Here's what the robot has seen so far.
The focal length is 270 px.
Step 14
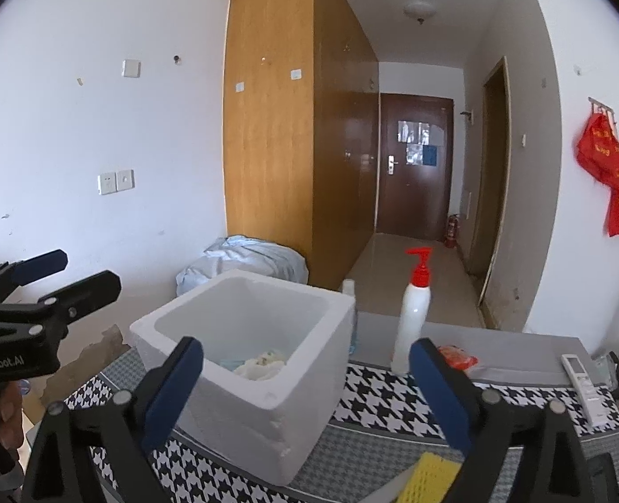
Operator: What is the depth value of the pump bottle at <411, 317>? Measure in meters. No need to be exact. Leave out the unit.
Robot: 0.3
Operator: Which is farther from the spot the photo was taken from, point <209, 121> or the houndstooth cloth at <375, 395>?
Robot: point <209, 121>
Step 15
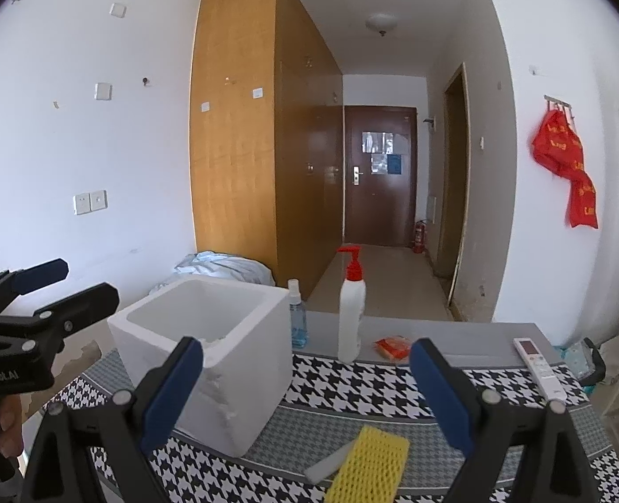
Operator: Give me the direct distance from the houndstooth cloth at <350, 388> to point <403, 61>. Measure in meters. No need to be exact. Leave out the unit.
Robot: 3.6
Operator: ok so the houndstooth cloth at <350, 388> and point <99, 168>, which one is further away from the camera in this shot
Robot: point <99, 168>
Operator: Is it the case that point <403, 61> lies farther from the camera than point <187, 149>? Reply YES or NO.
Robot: YES
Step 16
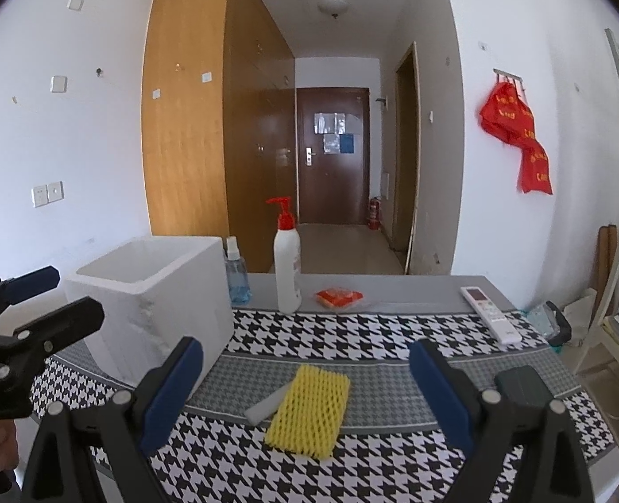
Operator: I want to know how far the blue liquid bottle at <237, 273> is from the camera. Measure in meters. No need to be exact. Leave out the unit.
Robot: 0.5
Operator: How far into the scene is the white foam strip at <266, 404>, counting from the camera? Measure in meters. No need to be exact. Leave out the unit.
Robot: 0.3
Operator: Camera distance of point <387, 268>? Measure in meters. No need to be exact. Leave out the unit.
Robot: 2.5
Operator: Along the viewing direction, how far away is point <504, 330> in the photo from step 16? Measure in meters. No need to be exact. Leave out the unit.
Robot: 0.4
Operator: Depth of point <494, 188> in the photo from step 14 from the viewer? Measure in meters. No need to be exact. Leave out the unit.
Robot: 2.1
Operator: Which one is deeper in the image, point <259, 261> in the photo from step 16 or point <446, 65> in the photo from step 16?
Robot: point <259, 261> in the photo from step 16
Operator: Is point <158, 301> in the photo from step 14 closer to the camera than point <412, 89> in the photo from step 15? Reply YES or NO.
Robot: YES
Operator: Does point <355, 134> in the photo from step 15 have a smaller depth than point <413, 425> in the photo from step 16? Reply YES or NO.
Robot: NO
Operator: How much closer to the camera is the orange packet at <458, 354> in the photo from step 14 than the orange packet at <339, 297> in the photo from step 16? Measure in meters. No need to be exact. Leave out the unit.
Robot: 0.1
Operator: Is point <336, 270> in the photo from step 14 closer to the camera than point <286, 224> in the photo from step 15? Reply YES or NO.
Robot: NO
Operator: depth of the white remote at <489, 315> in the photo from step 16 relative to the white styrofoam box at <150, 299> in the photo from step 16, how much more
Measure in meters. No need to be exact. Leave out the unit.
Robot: 0.2
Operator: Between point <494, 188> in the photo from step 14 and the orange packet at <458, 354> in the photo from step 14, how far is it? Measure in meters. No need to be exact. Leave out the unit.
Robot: 2.5
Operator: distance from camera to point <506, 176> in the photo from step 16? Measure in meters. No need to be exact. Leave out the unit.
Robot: 1.1
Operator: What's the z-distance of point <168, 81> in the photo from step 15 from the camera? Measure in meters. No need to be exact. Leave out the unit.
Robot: 1.2
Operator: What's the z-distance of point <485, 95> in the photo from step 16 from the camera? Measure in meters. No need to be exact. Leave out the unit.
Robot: 1.0
